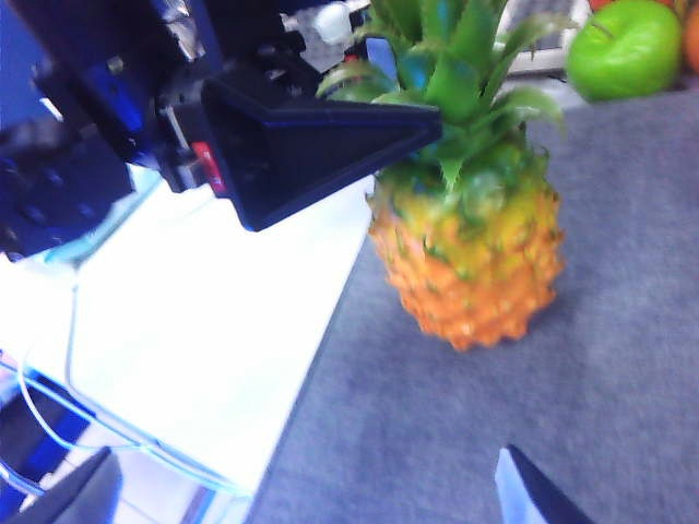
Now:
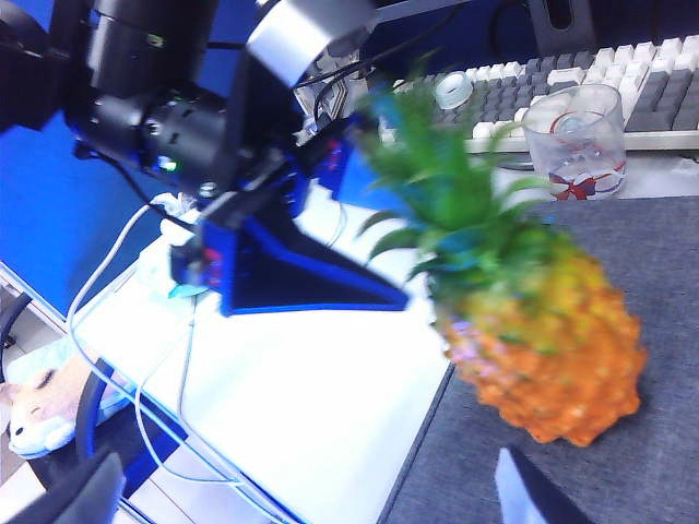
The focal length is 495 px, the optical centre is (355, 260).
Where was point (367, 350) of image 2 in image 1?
[261, 292]
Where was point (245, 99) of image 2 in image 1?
moved
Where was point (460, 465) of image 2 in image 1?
[347, 381]
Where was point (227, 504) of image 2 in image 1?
[155, 476]
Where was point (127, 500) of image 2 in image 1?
[39, 485]
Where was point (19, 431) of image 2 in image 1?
out of view
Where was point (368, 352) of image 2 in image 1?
[262, 293]
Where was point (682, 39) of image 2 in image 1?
out of view
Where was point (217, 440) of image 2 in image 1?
[109, 401]
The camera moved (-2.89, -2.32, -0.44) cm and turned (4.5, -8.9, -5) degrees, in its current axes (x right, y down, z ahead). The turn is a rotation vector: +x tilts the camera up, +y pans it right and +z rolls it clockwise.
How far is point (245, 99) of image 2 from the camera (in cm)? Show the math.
Same point in image 1: it moved, so can't triangulate
Depth by eye ≈ 22.0 cm
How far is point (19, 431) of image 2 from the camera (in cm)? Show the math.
Same point in image 1: out of view, so can't triangulate
Depth by eye ≈ 99.5 cm
